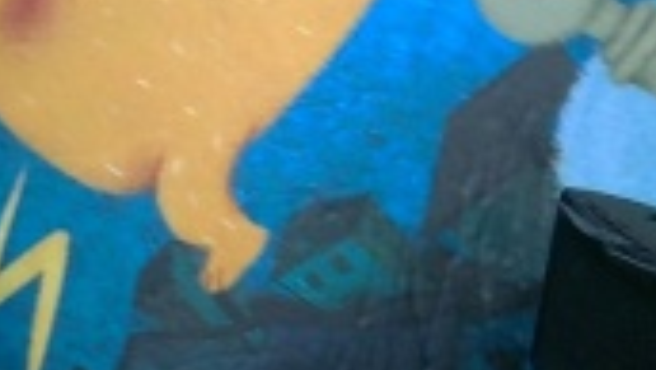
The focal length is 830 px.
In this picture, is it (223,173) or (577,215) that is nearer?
(577,215)

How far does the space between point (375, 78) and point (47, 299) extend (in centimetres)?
6.5

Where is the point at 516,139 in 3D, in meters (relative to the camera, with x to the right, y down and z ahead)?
(0.030, -0.007, 0.146)

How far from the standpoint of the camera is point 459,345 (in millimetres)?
125

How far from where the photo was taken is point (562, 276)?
108 millimetres

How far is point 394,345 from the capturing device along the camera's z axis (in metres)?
0.12

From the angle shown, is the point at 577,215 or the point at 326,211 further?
the point at 326,211

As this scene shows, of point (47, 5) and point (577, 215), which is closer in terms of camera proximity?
point (577, 215)

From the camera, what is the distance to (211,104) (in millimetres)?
134

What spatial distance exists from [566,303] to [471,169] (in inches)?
1.50

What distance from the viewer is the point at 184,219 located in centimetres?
12.4

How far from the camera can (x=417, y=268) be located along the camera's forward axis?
12.9cm

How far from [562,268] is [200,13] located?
0.07m

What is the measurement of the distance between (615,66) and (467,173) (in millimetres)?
37

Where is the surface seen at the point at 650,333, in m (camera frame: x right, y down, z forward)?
(0.033, 0.016, 0.091)

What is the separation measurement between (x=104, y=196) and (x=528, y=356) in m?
0.07

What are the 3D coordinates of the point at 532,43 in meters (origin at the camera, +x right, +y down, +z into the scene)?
(0.034, -0.024, 0.154)

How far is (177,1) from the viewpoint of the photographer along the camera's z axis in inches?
5.60

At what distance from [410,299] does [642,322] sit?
0.133 ft

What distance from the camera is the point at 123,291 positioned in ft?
0.41

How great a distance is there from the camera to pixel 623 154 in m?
0.15
